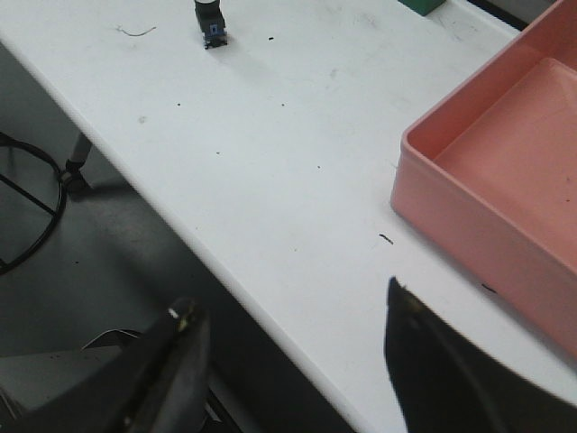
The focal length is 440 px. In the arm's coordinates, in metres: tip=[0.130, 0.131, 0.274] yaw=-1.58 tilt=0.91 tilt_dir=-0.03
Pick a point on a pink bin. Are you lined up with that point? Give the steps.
Pink bin: at (485, 182)
Spot straight below the gripper: (289, 427)
Error right in the image ≈ 0.199 m
Error up in the image ≈ 0.217 m
Image right, in the arm's axes = (cos(yaw), sin(yaw)) = (cos(-1.58), sin(-1.58)) = (-0.009, -1.000)
Image up, in the arm's axes = (-sin(yaw), cos(yaw)) = (1.000, -0.009)
Move = error right × image right + error up × image up = 0.199 × (-0.009, -1.000) + 0.217 × (1.000, -0.009) = (0.215, -0.201) m
Target = tip + move = (0.130, 0.131) + (0.215, -0.201) = (0.345, -0.070) m
Length of the move = √(0.215² + (-0.201)²) = 0.294 m
Lined up (within 0.02 m)? 0.294 ≥ 0.02, so no
